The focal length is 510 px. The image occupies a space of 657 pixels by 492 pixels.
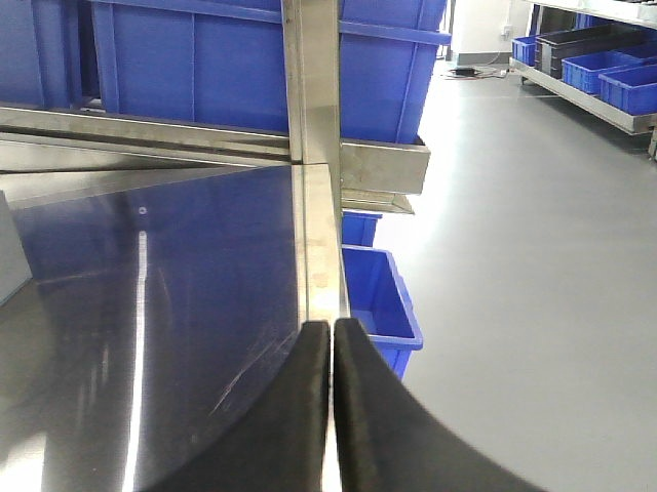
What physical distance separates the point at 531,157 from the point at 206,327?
111.46 inches

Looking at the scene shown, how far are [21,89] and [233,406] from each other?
1.983 feet

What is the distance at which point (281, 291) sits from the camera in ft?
1.31

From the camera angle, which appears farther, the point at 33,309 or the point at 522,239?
the point at 522,239

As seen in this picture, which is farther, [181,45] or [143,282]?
[181,45]

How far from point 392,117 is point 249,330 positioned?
467 mm

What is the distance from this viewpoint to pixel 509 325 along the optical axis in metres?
1.57

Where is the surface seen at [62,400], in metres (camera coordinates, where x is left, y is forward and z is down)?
(0.154, 0.298, 0.098)

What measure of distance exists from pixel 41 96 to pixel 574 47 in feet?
12.21

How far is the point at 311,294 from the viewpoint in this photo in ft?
1.30

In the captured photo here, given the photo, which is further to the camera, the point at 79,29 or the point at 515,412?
the point at 515,412

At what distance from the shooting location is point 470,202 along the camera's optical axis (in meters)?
2.36

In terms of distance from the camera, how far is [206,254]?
45.4 cm

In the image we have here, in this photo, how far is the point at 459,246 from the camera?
2.00 meters

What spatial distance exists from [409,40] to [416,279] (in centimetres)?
123.2

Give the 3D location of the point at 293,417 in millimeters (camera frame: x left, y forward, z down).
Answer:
(5, 76, 28)

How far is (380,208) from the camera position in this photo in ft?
2.55

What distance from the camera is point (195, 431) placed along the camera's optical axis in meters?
0.28

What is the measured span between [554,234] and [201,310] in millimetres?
1985

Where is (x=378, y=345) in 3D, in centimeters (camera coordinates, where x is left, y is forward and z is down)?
(-10.2, 100.5, 22.6)

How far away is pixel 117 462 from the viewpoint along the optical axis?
0.852 ft

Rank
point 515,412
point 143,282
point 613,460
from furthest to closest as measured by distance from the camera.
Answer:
1. point 515,412
2. point 613,460
3. point 143,282

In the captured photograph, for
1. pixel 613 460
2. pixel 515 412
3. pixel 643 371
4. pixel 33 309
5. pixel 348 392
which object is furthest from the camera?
pixel 643 371
